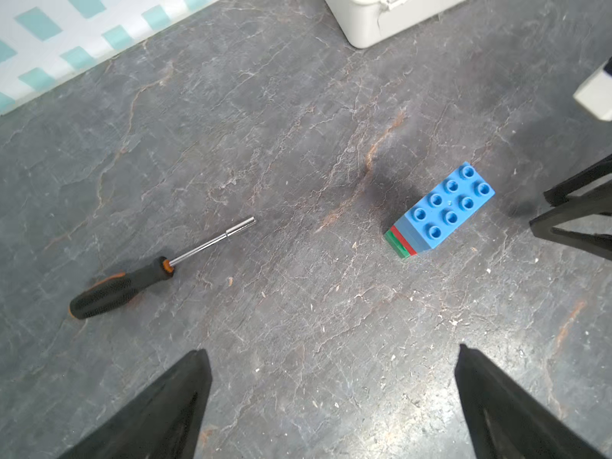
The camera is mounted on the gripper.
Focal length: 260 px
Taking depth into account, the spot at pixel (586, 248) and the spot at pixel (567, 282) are 6.4 cm apart.
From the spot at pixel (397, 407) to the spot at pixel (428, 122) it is 29.3 cm.
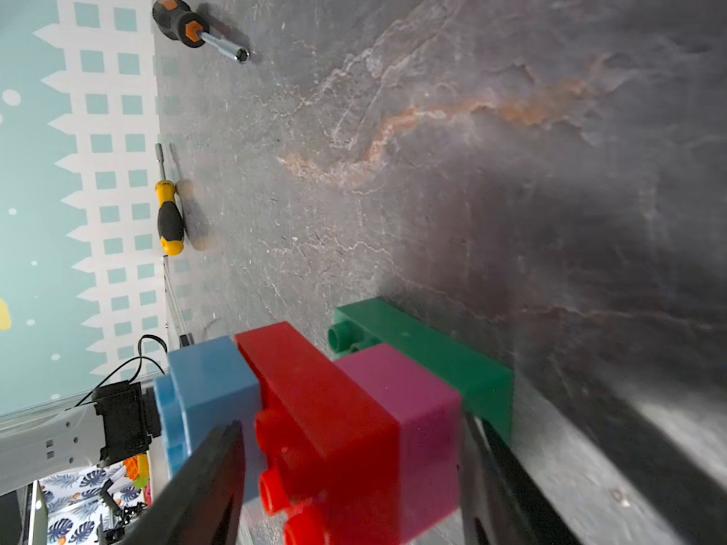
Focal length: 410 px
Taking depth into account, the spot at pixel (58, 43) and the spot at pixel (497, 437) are 75.1 cm apart.
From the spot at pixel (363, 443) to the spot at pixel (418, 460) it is 1.8 cm.
